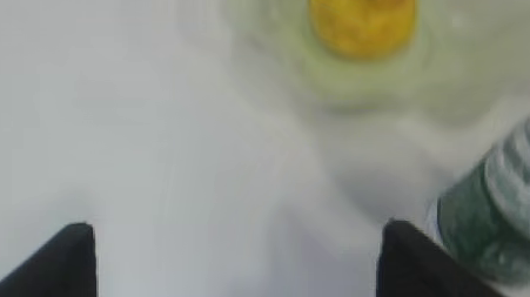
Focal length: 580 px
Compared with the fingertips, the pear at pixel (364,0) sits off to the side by 7.8 cm right.
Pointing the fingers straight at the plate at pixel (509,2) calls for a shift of 18.3 cm right and 0.1 cm up.
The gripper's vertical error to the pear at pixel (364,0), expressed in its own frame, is 1.1 cm up.
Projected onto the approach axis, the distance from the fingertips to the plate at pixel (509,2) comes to 28.7 cm.
